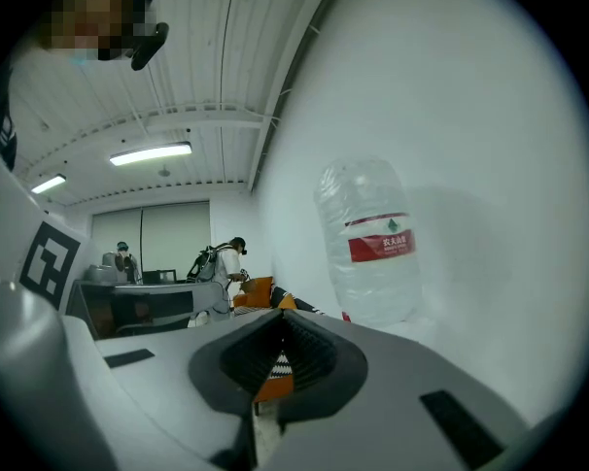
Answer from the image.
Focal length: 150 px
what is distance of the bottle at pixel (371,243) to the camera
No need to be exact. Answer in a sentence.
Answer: The bottle at pixel (371,243) appears at a camera distance of 317 millimetres.
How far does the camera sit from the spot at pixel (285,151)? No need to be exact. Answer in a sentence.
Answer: The spot at pixel (285,151) has a depth from the camera of 1478 millimetres.
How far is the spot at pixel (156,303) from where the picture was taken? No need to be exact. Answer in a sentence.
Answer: The spot at pixel (156,303) sits 83 millimetres from the camera.
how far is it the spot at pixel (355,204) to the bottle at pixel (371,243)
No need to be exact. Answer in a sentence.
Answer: As the crow flies, the spot at pixel (355,204) to the bottle at pixel (371,243) is 101 millimetres.
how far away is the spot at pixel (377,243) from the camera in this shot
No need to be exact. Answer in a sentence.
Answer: From the viewpoint of this photo, the spot at pixel (377,243) is 312 millimetres away.
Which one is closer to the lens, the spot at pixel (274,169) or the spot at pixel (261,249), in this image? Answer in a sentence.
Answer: Looking at the spot at pixel (274,169) and the spot at pixel (261,249), the camera sits closer to the spot at pixel (274,169).
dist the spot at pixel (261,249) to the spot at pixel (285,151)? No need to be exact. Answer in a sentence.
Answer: The segment joining the spot at pixel (261,249) and the spot at pixel (285,151) has a length of 2018 millimetres.
